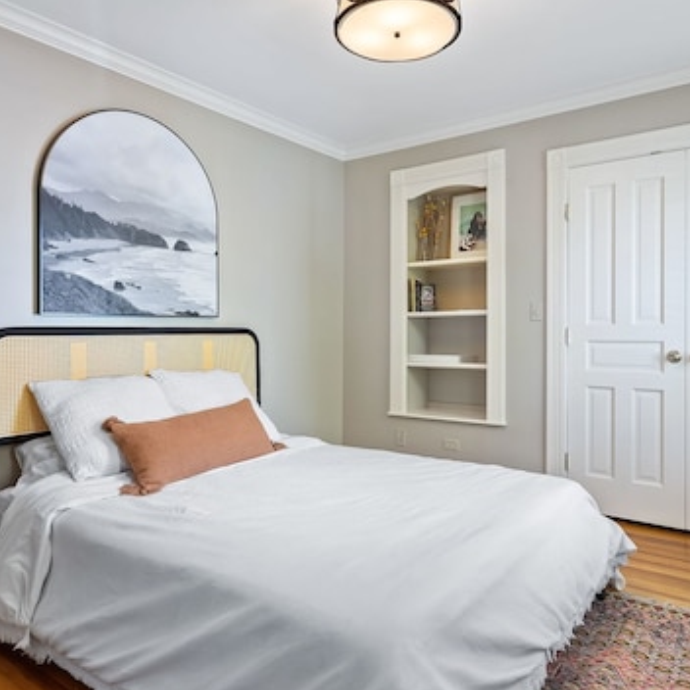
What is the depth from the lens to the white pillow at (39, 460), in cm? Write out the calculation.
Edges: (16, 483), (64, 467)
True span across the view ≈ 21.6 cm
Apparent span = √((64 − 16)² + (483 − 467)²) = 51 px
Focal length ≈ 580 px
Depth = focal length × true span ÷ apparent span = 580 × 21.6 ÷ 51 = 245.6 cm
